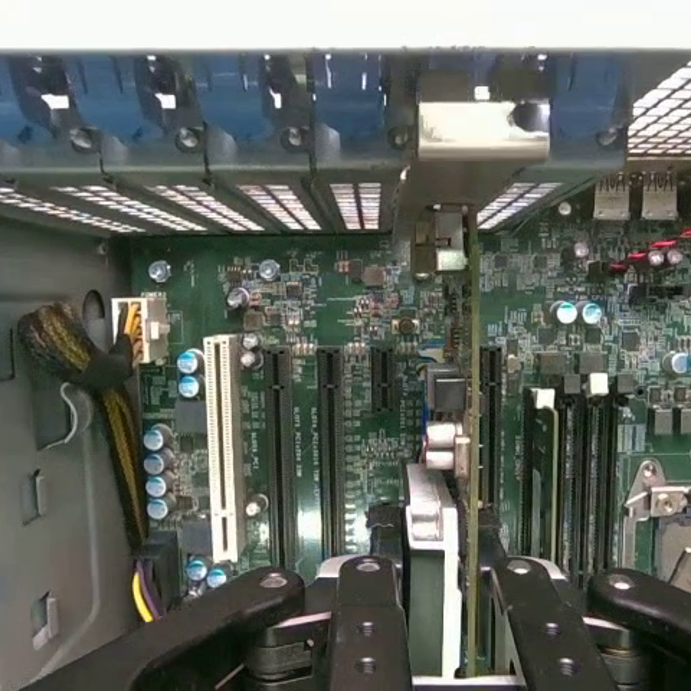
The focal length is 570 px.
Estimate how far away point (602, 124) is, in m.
0.104
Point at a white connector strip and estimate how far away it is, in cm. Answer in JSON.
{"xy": [220, 349], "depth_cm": 20.5}
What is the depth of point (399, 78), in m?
0.105
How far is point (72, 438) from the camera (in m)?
0.186
